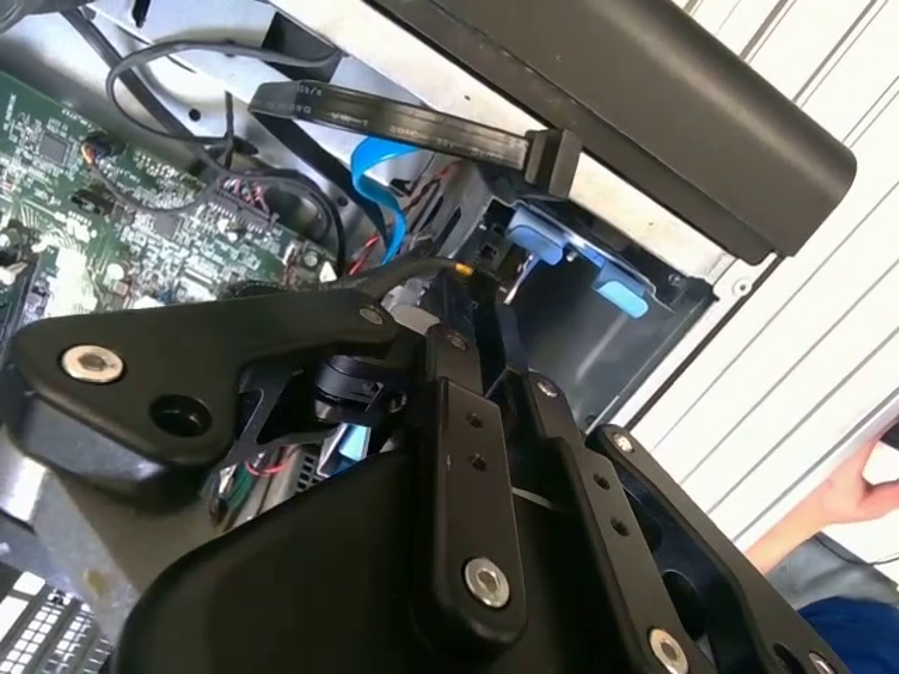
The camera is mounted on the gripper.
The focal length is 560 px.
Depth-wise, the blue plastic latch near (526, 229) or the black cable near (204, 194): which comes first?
blue plastic latch
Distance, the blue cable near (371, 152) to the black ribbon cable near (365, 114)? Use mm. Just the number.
38
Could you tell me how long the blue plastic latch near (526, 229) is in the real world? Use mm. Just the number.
16
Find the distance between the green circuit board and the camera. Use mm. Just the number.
287
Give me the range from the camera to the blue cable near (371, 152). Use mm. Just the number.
143
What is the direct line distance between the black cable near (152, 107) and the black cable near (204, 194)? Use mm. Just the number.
46
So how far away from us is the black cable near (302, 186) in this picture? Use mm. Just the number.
277
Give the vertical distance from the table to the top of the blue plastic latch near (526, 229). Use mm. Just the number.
160
